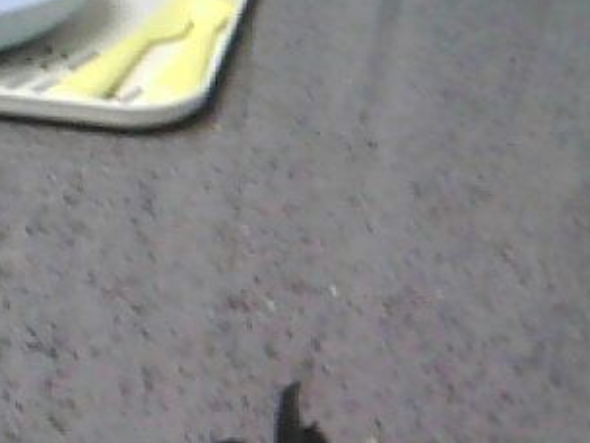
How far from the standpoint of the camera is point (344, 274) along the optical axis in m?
0.318

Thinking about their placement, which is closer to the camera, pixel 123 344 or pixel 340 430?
pixel 340 430

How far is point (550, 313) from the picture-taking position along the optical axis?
12.22 inches

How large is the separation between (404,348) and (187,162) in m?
0.132

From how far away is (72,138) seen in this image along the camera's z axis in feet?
1.262

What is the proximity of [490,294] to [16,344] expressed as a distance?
0.151 m

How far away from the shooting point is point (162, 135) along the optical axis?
0.395m

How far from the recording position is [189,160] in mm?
378

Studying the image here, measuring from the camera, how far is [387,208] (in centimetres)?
35.9

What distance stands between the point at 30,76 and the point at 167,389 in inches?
8.61

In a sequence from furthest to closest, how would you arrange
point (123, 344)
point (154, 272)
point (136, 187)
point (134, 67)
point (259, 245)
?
point (134, 67), point (136, 187), point (259, 245), point (154, 272), point (123, 344)

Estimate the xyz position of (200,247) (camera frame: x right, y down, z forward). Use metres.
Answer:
(-0.032, 0.009, 0.323)

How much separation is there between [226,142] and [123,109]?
0.044 m

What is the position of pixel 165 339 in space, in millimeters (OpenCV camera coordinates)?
(-38, 35, 280)

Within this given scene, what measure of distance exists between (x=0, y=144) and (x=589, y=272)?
0.227m

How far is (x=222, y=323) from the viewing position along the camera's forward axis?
289mm

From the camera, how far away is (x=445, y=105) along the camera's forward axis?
0.445m

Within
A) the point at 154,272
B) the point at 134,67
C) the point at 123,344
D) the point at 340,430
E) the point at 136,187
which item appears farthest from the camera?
the point at 134,67

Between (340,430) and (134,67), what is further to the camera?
(134,67)

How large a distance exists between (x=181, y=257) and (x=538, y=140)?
0.597 ft

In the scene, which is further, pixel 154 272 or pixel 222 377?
pixel 154 272

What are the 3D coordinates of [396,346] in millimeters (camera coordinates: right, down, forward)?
(31, 38, 288)

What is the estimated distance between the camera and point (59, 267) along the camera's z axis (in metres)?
0.306
